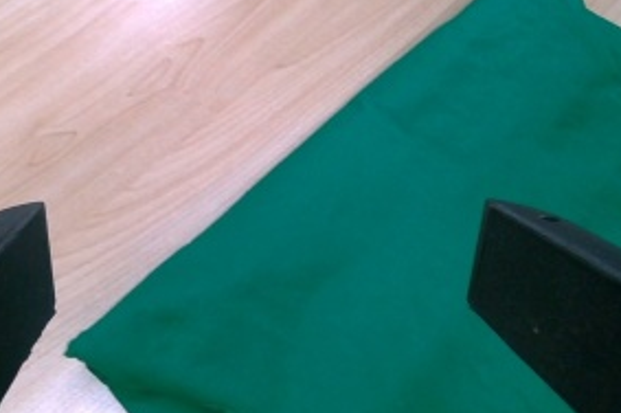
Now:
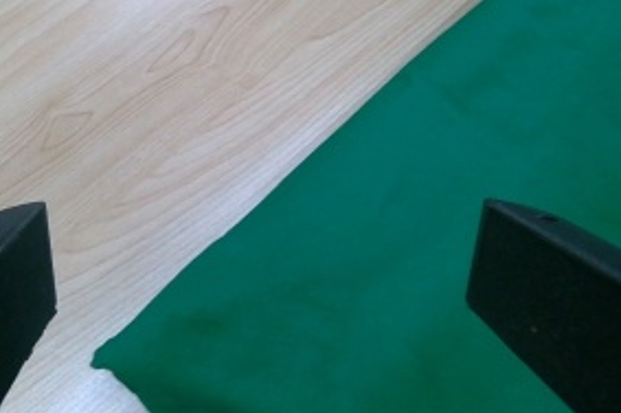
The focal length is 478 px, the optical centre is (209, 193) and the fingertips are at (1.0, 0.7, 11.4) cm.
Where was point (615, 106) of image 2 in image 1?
[543, 130]
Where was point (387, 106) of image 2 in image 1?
[341, 128]
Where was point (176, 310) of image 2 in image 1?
[143, 307]
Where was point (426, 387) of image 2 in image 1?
[369, 379]
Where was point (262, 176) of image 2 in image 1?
[227, 190]
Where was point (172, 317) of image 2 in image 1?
[139, 313]
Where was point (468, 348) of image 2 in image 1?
[408, 344]
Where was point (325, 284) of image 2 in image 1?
[280, 285]
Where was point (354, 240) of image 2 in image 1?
[307, 246]
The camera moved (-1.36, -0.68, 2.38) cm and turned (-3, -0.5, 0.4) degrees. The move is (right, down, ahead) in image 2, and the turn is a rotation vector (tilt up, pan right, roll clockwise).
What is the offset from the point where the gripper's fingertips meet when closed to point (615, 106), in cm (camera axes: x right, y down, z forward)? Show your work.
Same point in image 1: (543, 130)
Lens distortion: small
Corrected for the turn = (543, 130) rotated by (3, 0.5, -0.4) degrees = (552, 101)
Parallax in x = 552 − 615 = -63 px
Pixels from centre = 552 − 209 = 343 px
Depth = (focal length × move right − pixels from centre × move ahead) ÷ parallax = (478 × (-1.36) − 343 × 2.38) ÷ (-63) = (-650.08 − 816.34) ÷ (-63) = -1466.42 ÷ (-63) = 23.3 cm
Right of the camera ≈ 20.1 cm
Down from the camera ≈ -4.3 cm
Offset = (right, down, depth) − fingertips = (20.1, -4.3, 23.3) − (1.0, 0.7, 11.4) = (19.1, -5.0, 11.9) cm
If I closed now, would that point be between the fingertips? no
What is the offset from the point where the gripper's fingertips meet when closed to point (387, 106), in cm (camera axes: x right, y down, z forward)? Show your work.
Same point in image 1: (341, 128)
Lens distortion: small
Corrected for the turn = (341, 128) rotated by (3, 0.5, -0.4) degrees = (346, 101)
Parallax in x = 346 − 387 = -41 px
Pixels from centre = 346 − 209 = 137 px
Depth = (focal length × move right − pixels from centre × move ahead) ÷ parallax = (478 × (-1.36) − 137 × 2.38) ÷ (-41) = (-650.08 − 326.06) ÷ (-41) = -976.14 ÷ (-41) = 23.8 cm
Right of the camera = (x − centre x) × depth ÷ focal length = (387 − 209) × 23.8 ÷ 478 = 8.9 cm
Down from the camera = (y − centre y) × depth ÷ focal length = (106 − 193) × 23.8 ÷ 478 = -4.3 cm
Offset = (right, down, depth) − fingertips = (8.9, -4.3, 23.8) − (1.0, 0.7, 11.4) = (7.9, -5.0, 12.4) cm
If I closed now, would that point be between the fingertips? no
